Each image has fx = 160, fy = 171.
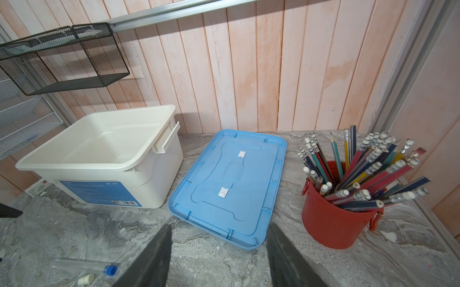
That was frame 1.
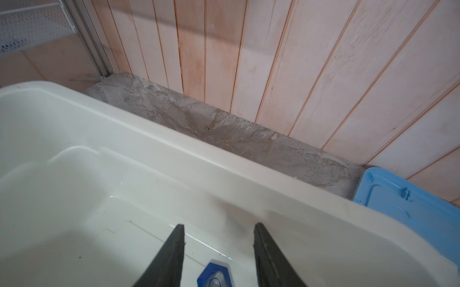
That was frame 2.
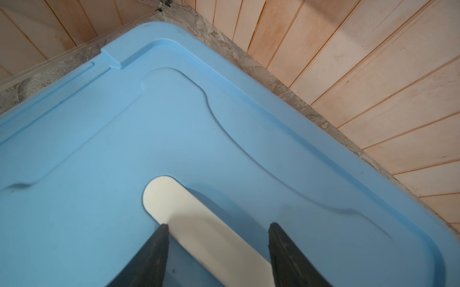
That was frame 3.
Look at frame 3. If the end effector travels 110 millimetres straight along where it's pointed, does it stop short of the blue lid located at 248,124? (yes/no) No.
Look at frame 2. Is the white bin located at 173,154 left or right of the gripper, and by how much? About 32 millimetres left.
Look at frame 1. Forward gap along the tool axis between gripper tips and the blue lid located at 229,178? It's 284 millimetres.
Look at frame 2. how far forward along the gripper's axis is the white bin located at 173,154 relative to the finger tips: 41 millimetres more.
